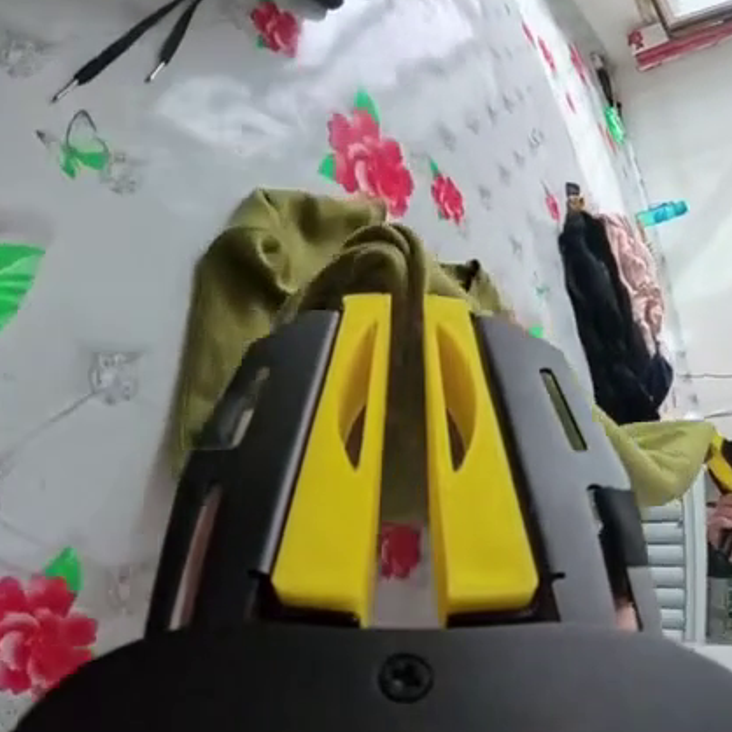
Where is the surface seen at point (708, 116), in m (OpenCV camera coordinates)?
(1.858, -1.315, 2.020)

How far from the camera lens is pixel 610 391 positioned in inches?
44.11

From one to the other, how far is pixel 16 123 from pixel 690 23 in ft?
8.400

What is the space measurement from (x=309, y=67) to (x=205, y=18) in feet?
0.489

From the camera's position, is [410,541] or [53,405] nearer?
[53,405]

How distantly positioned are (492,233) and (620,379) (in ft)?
1.846

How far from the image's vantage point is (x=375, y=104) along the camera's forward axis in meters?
0.614

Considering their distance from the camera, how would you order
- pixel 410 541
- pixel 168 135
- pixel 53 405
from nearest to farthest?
pixel 53 405, pixel 168 135, pixel 410 541

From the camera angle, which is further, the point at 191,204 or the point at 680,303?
the point at 680,303

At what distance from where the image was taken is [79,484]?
304 millimetres

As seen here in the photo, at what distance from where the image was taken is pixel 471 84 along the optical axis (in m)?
0.876

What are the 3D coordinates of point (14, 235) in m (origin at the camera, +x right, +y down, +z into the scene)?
(-0.242, -0.079, 0.282)

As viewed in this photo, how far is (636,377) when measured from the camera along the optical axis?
111.1 cm

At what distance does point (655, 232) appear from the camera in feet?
7.370

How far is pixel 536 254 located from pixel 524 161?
23.9 centimetres

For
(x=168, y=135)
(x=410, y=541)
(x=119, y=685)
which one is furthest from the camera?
(x=410, y=541)

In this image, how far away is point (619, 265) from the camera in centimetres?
116.7

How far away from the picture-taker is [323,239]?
0.447m

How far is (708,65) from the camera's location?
6.410 ft

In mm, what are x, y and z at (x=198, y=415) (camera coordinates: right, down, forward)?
(-121, 37, 348)

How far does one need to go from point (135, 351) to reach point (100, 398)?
0.045 metres

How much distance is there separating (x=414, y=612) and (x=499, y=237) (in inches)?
24.89

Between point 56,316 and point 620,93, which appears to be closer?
point 56,316
